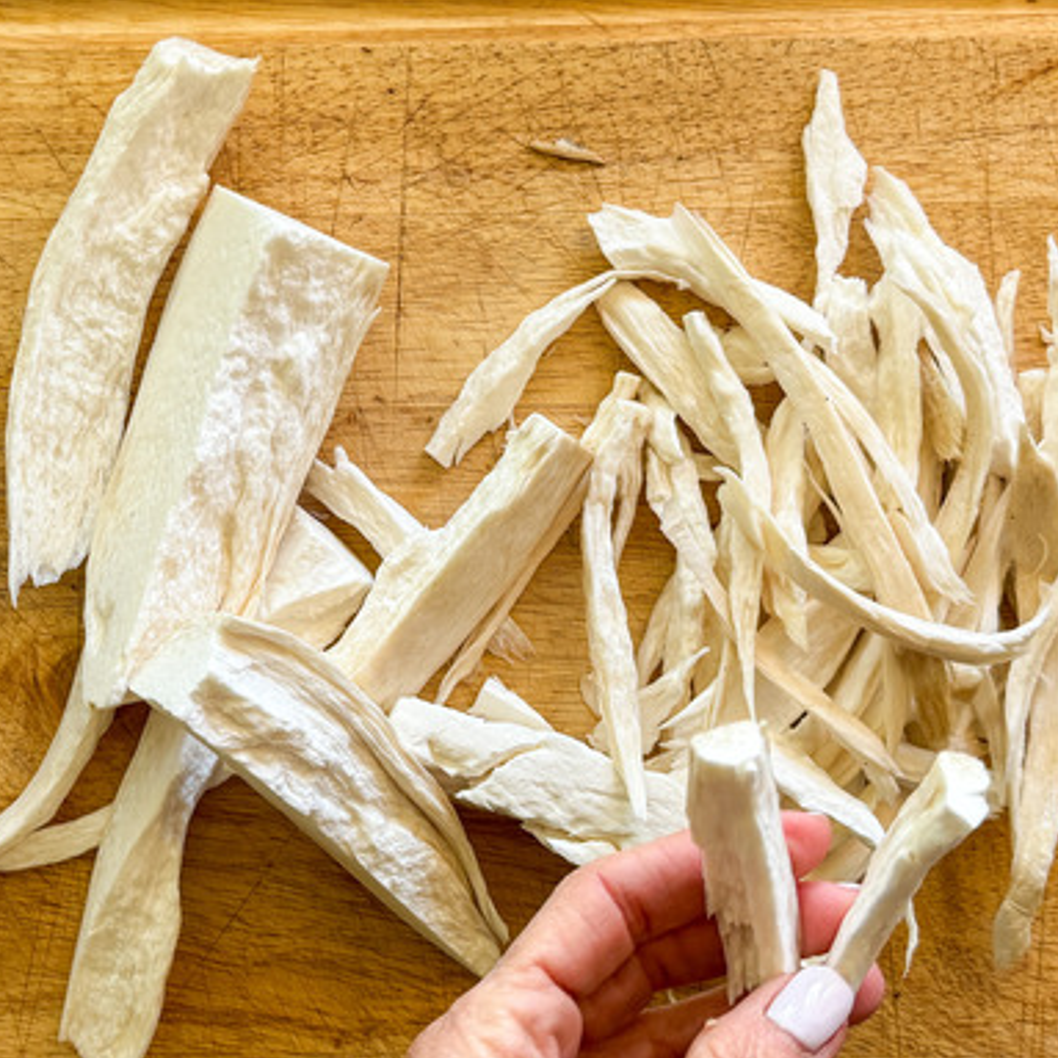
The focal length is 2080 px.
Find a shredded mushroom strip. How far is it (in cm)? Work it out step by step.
Pixel: (744, 854)
Edges: (722, 727), (763, 982)
Size in pixels = sqrt((763 - 722)^2 + (982 - 727)^2) = 258 px
Real size: about 4.7 cm
Depth = focal length * real size / size in pixels = 2080 * 4.7 / 258 = 37.9 cm
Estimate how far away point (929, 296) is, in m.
0.458
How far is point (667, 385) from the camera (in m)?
0.474
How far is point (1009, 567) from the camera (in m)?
0.476
